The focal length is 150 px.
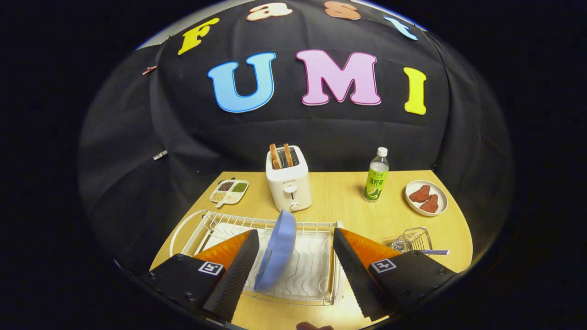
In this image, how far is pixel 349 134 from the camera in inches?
24.53

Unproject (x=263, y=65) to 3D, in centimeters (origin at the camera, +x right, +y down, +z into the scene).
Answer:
(-13.5, -48.6, 44.5)

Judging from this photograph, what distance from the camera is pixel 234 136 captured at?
658 millimetres

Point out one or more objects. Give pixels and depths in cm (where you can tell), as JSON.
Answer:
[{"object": "wire basket", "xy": [414, 239]}, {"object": "wooden table", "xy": [339, 201], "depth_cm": 51.1}, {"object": "blue plate", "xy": [276, 251]}, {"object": "white toaster", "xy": [289, 183], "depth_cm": 41.1}, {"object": "white dish rack", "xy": [316, 275], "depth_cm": 27.5}, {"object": "spoon", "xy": [433, 252]}]

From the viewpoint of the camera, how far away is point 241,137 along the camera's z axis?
25.95 inches

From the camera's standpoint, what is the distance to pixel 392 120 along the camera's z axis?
56.4cm

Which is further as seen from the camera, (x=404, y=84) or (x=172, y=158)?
(x=172, y=158)

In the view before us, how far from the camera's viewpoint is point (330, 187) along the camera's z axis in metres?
0.588

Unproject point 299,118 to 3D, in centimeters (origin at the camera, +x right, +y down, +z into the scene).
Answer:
(0.7, -25.4, 58.9)

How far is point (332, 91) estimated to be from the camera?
51.0 cm

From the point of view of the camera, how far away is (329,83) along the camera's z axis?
1.605 feet

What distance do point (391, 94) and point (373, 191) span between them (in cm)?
50.2

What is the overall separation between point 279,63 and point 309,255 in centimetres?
75.6

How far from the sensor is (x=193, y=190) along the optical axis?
0.834m

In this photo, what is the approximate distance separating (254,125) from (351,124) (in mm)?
422

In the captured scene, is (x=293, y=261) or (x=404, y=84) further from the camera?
(x=404, y=84)

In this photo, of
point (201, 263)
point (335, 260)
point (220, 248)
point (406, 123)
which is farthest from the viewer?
point (406, 123)

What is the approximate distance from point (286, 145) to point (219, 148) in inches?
16.30
